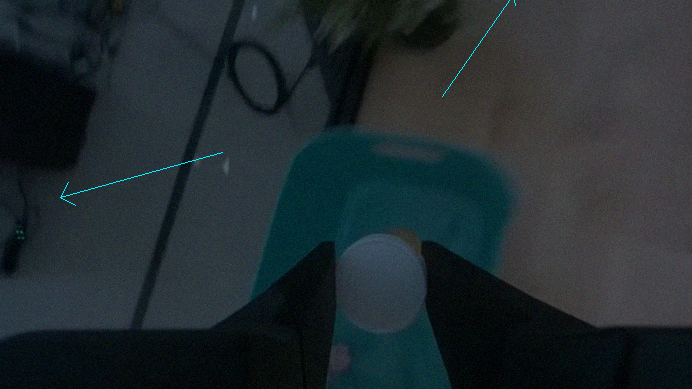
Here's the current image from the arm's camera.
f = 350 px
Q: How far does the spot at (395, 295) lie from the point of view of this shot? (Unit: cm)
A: 9.2 cm
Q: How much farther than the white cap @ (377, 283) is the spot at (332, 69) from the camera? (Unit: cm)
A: 22.1 cm
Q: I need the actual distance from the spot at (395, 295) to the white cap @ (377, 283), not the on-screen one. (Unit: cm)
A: 0.5 cm
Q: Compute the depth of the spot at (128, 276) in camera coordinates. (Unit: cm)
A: 154.9 cm
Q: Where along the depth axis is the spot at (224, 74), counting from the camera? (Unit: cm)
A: 155.6 cm
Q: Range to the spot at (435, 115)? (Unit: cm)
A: 28.8 cm
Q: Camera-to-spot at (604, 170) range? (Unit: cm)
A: 23.5 cm
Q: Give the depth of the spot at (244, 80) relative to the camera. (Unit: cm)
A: 142.9 cm
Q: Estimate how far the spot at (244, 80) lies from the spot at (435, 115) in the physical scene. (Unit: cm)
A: 131.1 cm
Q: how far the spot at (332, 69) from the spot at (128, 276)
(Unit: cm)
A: 163.7 cm
